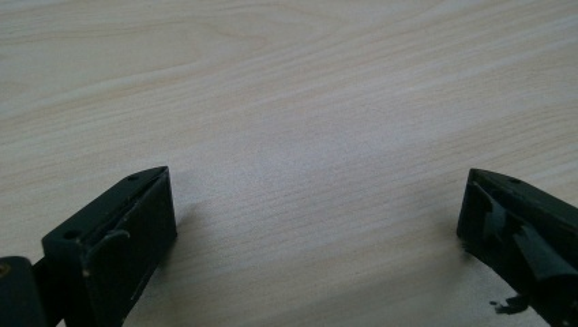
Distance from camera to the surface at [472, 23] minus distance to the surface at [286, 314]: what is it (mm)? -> 47
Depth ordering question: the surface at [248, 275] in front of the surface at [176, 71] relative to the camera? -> yes
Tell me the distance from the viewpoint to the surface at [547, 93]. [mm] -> 117
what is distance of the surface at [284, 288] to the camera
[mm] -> 91
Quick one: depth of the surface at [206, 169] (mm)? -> 108
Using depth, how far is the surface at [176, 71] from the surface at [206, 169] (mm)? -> 50
